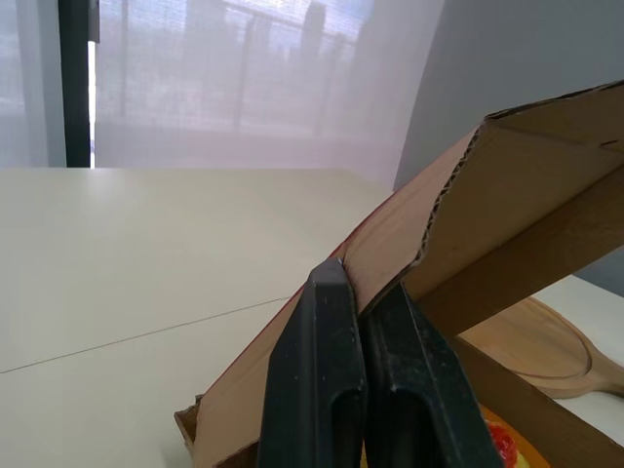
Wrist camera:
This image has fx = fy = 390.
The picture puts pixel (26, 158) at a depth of 705 millimetres.
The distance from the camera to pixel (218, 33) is 769 millimetres.
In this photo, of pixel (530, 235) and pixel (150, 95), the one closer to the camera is pixel (530, 235).
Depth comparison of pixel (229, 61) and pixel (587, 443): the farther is pixel (229, 61).
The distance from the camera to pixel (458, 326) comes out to 256 millimetres.
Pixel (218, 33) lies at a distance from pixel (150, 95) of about 186 millimetres.
